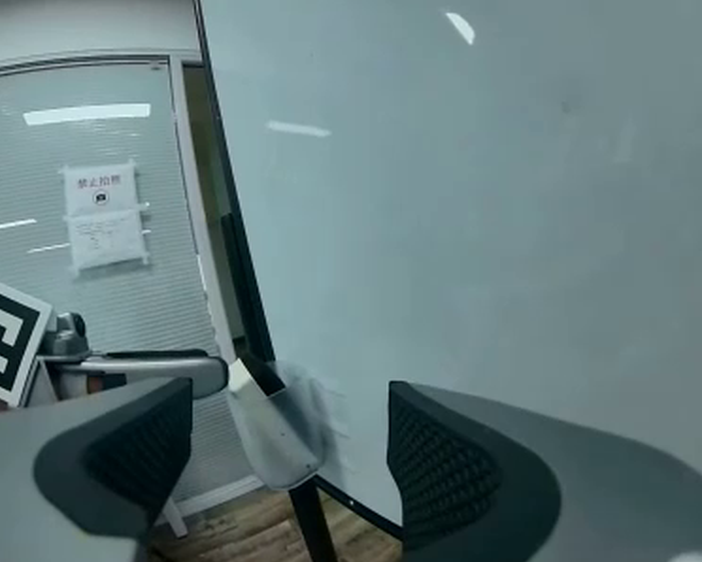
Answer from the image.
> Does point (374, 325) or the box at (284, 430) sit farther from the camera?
the box at (284, 430)
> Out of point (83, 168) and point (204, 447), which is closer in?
point (83, 168)
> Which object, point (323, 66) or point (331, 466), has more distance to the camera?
point (331, 466)
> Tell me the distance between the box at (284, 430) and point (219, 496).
around 1.450 m
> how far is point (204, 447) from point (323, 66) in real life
around 1.511 m
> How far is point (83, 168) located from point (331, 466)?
around 1.416 m
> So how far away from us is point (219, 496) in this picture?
around 1.152 m
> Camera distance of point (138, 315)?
around 0.996 m
